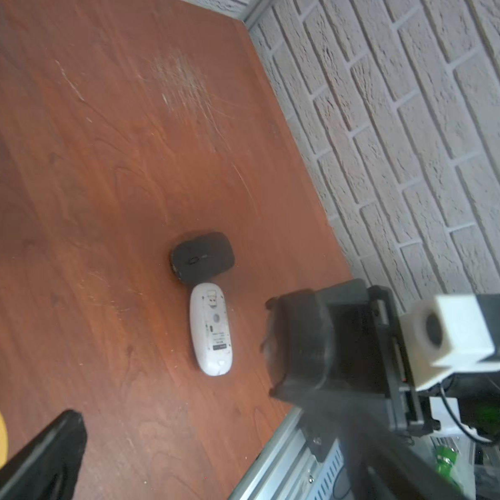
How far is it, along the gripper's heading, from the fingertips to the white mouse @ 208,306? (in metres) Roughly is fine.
0.24 metres

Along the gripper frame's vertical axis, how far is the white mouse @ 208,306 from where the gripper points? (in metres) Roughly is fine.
0.13 metres down

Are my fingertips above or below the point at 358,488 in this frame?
above

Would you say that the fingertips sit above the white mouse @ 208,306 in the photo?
no

